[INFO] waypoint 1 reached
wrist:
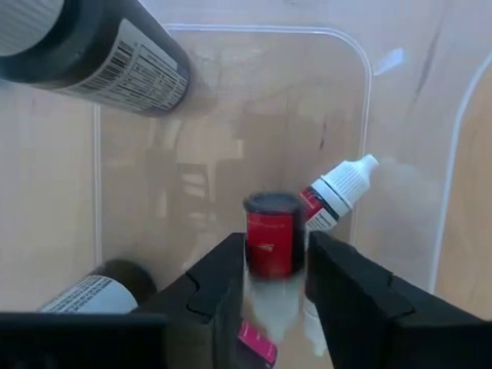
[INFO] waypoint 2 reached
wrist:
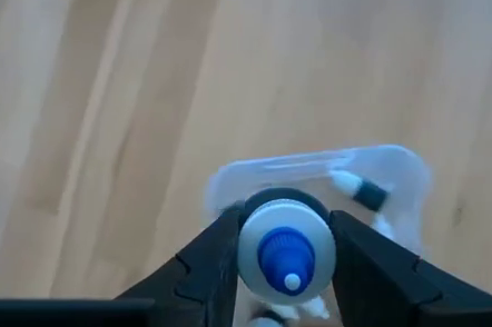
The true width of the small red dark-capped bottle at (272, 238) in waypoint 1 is two centimetres.
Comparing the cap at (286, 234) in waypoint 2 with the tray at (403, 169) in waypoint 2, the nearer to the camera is the cap.
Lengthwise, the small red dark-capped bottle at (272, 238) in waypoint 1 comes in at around three centimetres.
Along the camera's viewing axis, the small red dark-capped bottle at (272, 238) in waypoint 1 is ten centimetres out.
